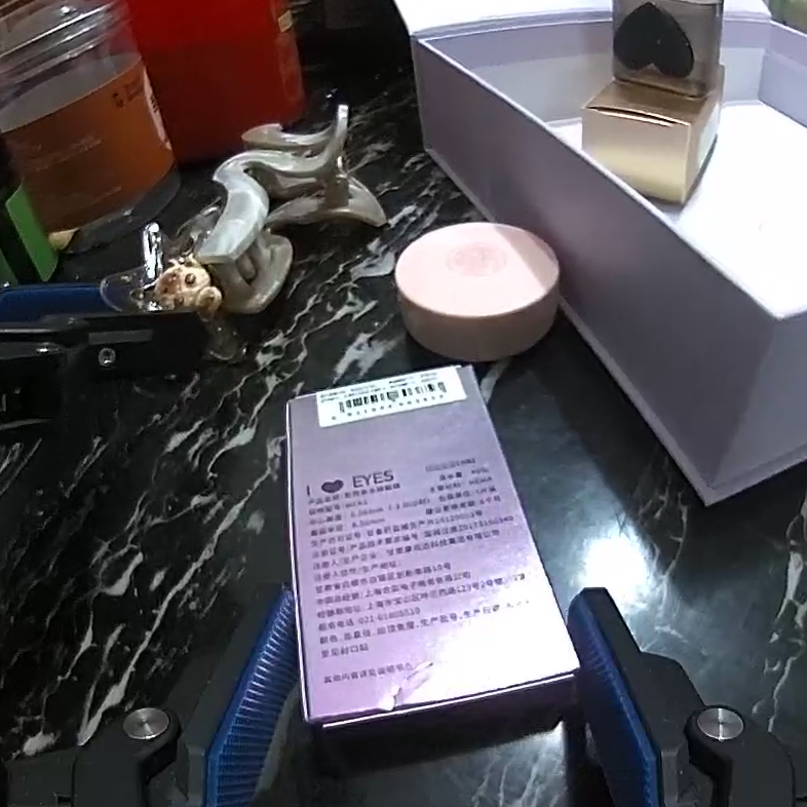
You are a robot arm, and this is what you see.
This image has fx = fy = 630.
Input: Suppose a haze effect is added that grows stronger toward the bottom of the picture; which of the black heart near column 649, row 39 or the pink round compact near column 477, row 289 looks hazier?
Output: the pink round compact
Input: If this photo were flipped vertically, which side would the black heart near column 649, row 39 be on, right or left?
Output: right
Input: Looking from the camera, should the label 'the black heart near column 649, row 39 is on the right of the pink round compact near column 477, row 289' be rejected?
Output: no
